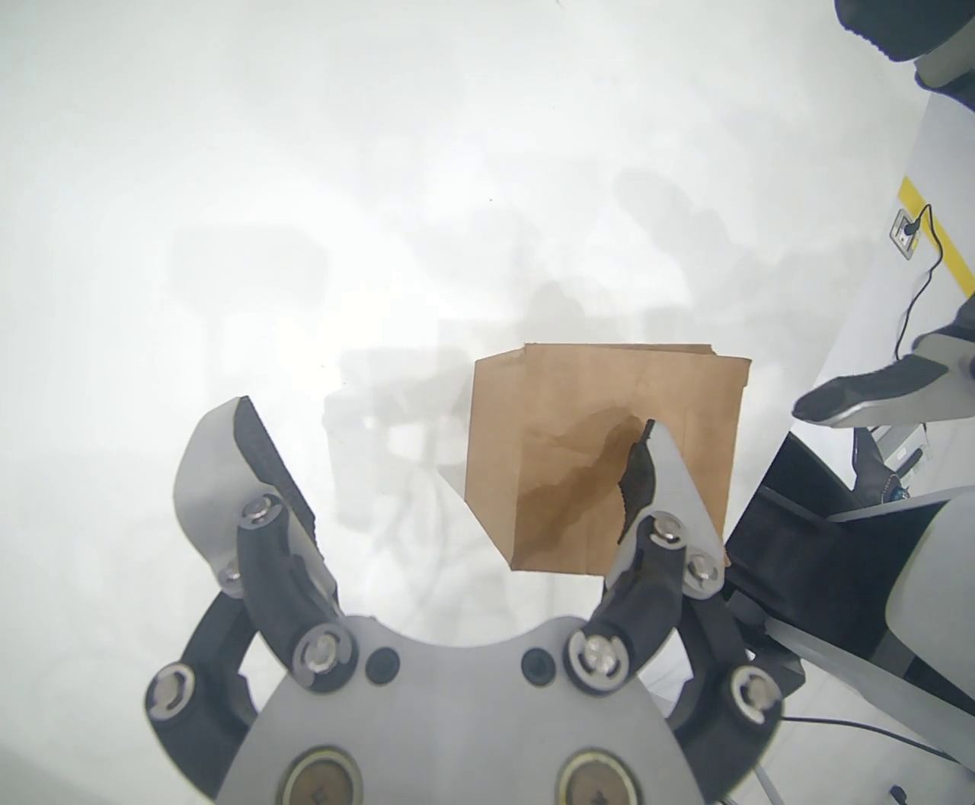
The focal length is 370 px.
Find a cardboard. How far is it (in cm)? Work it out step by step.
Location: (557, 415)
Endpoints: (597, 574), (613, 344)
Size in pixels = sqrt((613 - 597)^2 + (574 - 344)^2) = 231 px
Real size: about 8.1 cm
Distance from the camera = focal length * real size / size in pixels = 370 * 8.1 / 231 = 13.0 cm
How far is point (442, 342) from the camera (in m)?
0.20
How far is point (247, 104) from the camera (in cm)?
17.0
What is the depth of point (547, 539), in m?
0.13
